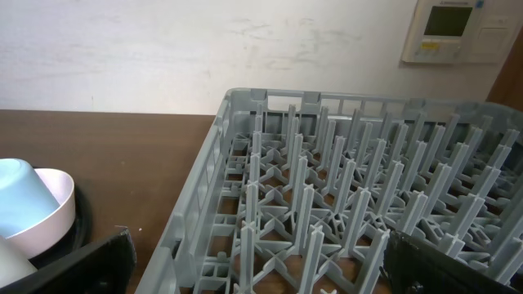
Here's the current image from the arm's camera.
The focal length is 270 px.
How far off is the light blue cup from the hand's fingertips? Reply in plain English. roughly 28.3cm
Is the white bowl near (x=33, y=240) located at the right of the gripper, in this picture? No.
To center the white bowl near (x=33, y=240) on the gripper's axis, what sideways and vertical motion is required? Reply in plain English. Go 22.5cm to the left and 12.3cm down.
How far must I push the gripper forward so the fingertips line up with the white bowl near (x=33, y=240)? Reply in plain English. About 12.5cm along the axis.
